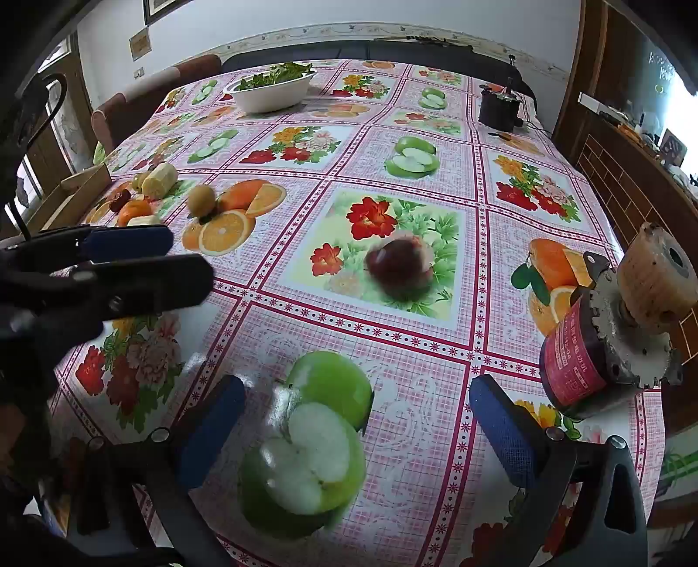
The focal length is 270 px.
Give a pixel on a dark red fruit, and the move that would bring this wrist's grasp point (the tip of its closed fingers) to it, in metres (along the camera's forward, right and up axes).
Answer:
(399, 271), offset (0.020, 0.023, 0.053)

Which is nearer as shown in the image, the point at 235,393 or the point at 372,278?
the point at 235,393

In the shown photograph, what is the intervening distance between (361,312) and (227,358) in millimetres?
72

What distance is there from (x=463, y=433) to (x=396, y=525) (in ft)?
0.159

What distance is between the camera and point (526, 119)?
0.326m

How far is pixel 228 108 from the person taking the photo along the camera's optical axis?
363mm

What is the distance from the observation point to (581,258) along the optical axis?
5.95 inches

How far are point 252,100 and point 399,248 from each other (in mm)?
334

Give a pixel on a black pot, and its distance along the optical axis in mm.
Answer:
(500, 109), 273 mm

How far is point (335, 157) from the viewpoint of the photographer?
8.93 inches

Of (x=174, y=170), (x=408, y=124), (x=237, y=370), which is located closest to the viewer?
(x=237, y=370)

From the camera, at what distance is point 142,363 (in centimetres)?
11.4

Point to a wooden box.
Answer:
(83, 188)

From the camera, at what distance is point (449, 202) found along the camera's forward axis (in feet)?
0.603

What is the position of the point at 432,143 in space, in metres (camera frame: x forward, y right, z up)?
(0.242, 0.081, 0.166)

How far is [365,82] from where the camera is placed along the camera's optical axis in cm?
36.2

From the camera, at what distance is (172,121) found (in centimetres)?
37.7

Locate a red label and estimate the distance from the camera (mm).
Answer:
(580, 362), 79 mm

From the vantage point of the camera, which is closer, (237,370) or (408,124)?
(237,370)

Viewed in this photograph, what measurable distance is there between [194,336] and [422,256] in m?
0.138

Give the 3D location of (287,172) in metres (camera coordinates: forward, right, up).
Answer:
(0.213, -0.061, 0.112)
